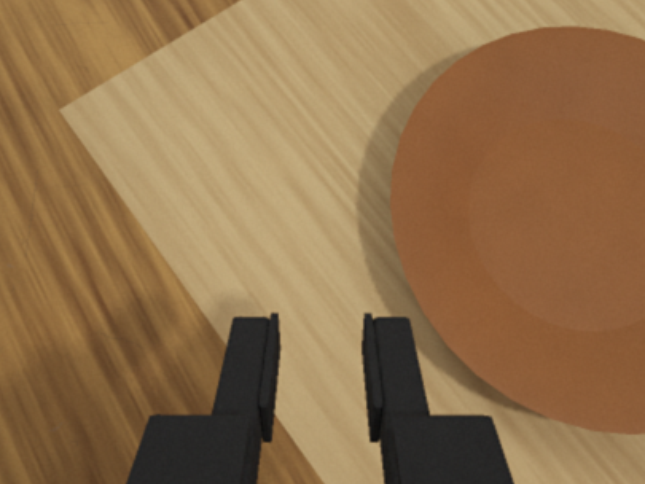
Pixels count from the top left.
The plate located at (599, 230) sits twenty-one centimetres from the camera.
Point (203, 75) lies at roughly twenty-two centimetres from the camera.
Point (136, 206) is at a depth of twenty centimetres.
The camera depth at point (543, 462) is nineteen centimetres.
The Euclidean distance from point (203, 75) to the plate located at (599, 230) measures nineteen centimetres.
Point (625, 222) appears at a camera distance of twenty-one centimetres.
